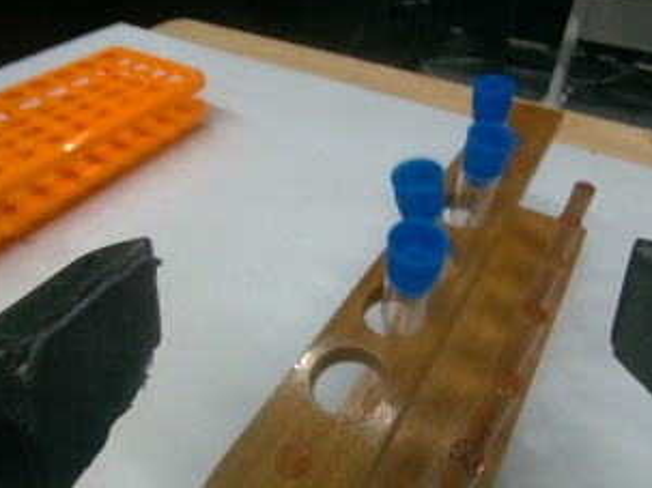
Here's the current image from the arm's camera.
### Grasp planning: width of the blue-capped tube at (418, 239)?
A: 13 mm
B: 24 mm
A: 13 mm

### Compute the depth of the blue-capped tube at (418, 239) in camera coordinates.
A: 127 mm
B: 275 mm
A: 127 mm

